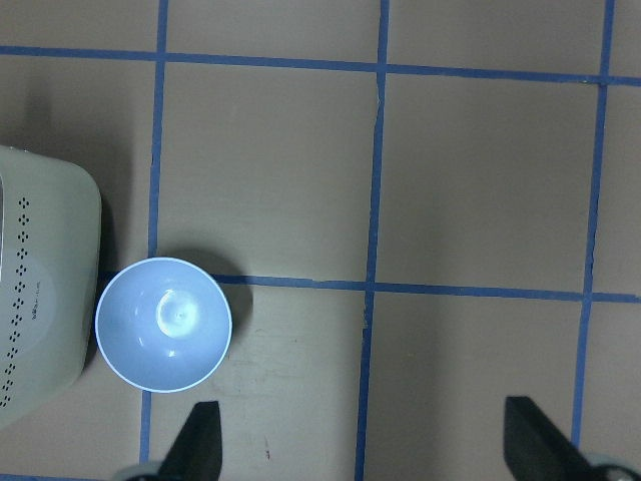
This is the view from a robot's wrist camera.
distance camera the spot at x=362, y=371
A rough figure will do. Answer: 53 cm.
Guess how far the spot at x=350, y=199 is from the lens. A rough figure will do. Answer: 52 cm.
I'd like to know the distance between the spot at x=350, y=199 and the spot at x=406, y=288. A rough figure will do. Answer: 12 cm.
